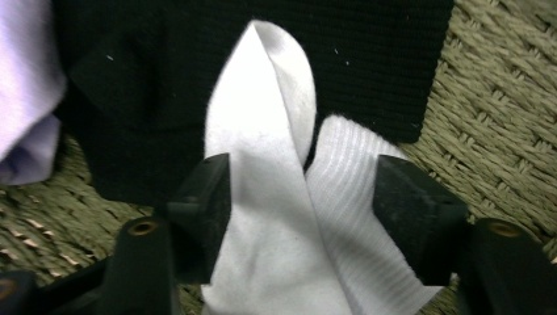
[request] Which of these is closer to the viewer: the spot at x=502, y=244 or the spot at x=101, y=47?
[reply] The spot at x=502, y=244.
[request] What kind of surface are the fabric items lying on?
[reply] A coarse woven, wicker-like surface
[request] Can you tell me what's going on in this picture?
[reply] A robot gripper with dark fingers is positioned around a white sock with a ribbed part. Behind it lies a black ribbed piece of fabric, and a pale lavender cloth is at the left edge. Everything rests on a coarse, tan woven surface.
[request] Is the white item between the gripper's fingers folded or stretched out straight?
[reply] Folded over
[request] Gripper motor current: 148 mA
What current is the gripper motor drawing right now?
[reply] The gripper motor is drawing 148 mA.
